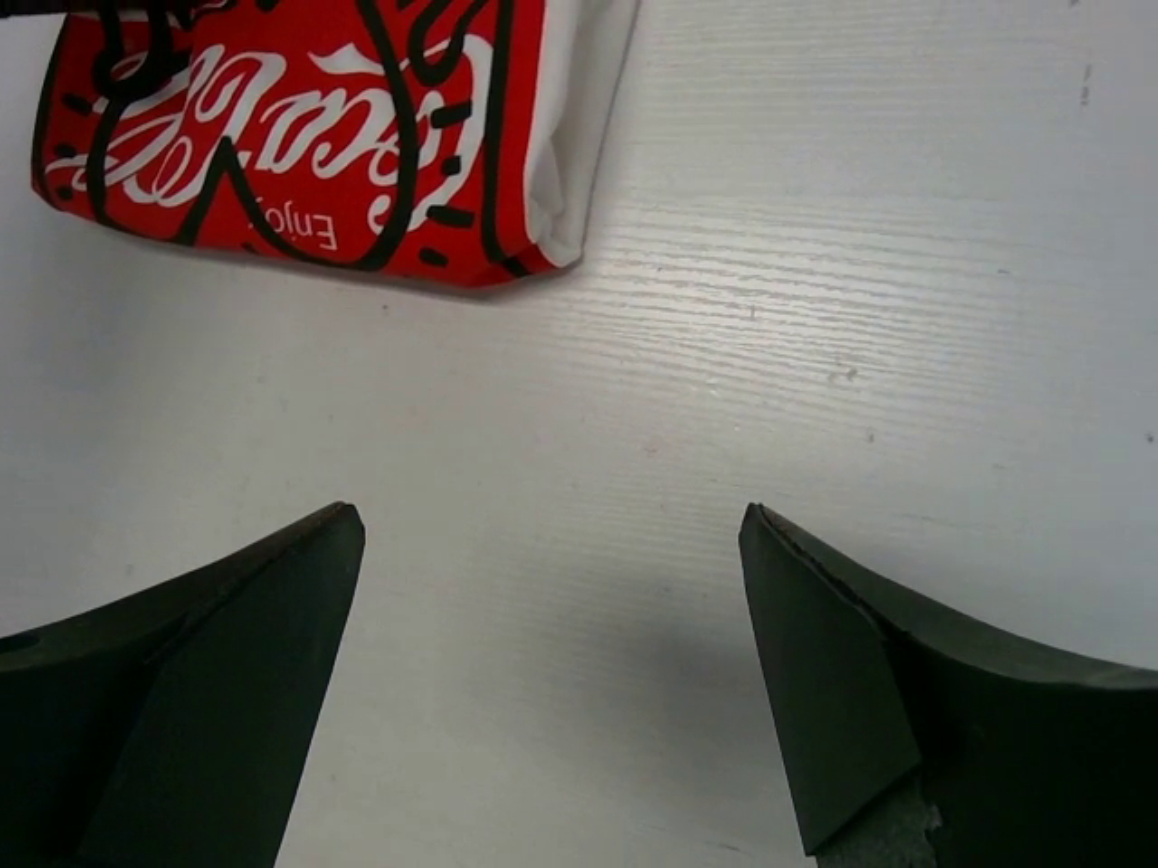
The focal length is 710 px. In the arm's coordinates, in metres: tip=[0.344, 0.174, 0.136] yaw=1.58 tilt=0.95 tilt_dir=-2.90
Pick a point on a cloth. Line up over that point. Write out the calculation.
Cloth: at (388, 136)
Spot straight below the gripper: (662, 498)
Gap right in the picture ≈ -0.090 m
Gap up in the picture ≈ 0.128 m
Picture right, in the arm's axes = (cos(yaw), sin(yaw)) = (cos(1.58), sin(1.58)) = (-0.009, 1.000)
Picture up, in the arm's axes = (-sin(yaw), cos(yaw)) = (-1.000, -0.009)
Move = gap right · picture right + gap up · picture up = -0.090 · (-0.009, 1.000) + 0.128 · (-1.000, -0.009) = (-0.127, -0.091) m
Goal = tip + move = (0.344, 0.174) + (-0.127, -0.091) = (0.217, 0.083) m
Distance to move = √((-0.127)² + (-0.091)²) = 0.156 m
Lined up already (within 0.02 m)? 0.156 ≥ 0.02, so no
